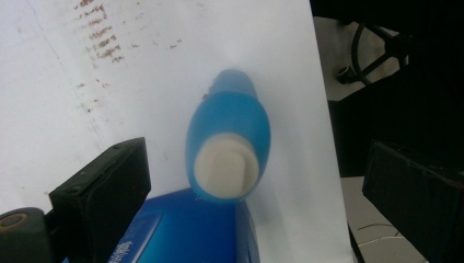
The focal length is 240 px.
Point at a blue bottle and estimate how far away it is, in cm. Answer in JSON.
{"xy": [229, 129], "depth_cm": 12.3}
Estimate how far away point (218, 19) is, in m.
0.28
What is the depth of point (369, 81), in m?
0.79
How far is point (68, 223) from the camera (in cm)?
5.8
